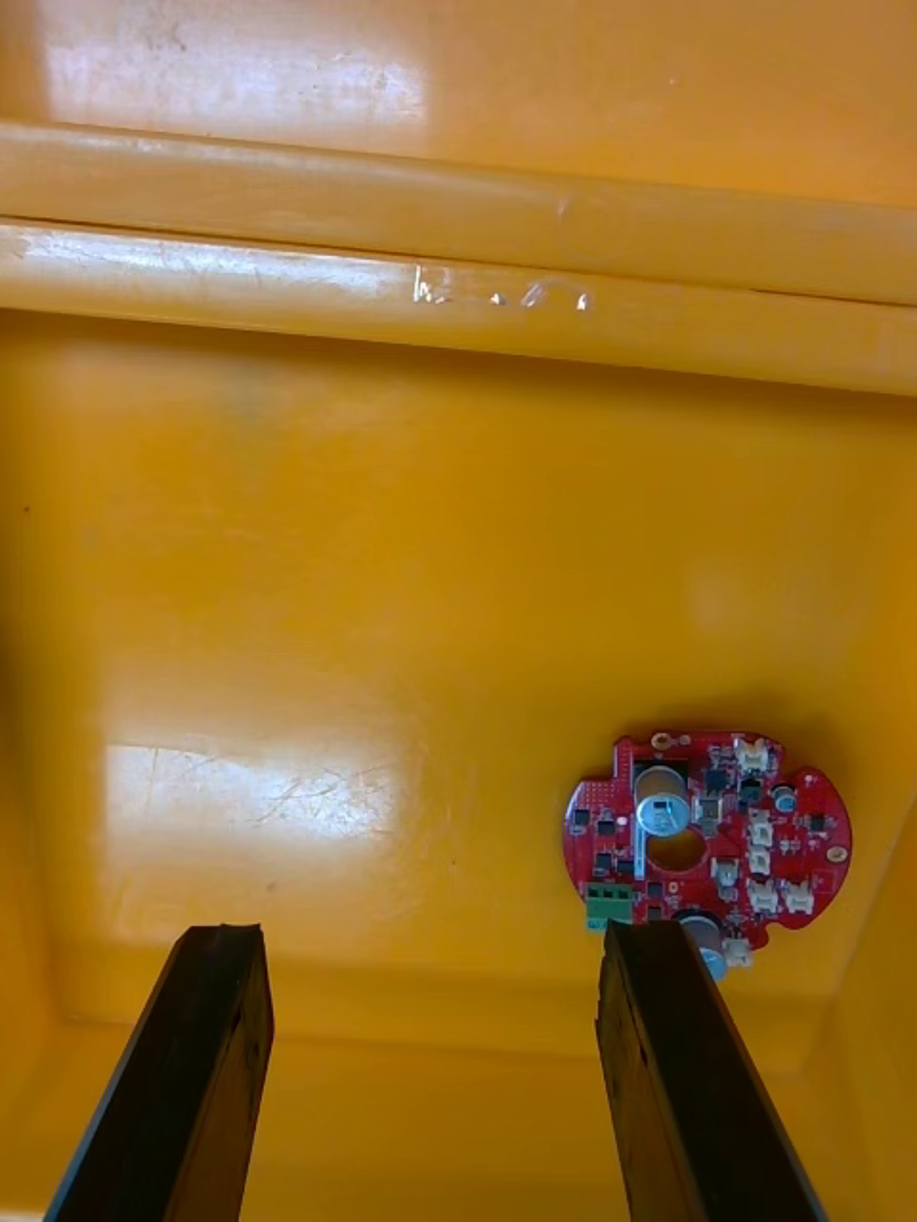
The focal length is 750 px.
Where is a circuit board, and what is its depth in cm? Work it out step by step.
Pixel: (726, 837)
Edge pixels: (570, 804), (843, 877)
Size in the image = √((843 - 570)² + (877 - 804)²) = 283 px
Physical size ≈ 9.4 cm
Distance from the camera = focal length · physical size / size in the image = 750 · 9.4 / 283 = 24.9 cm
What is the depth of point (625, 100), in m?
0.178
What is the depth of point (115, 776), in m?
0.252
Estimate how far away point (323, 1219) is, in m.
0.250
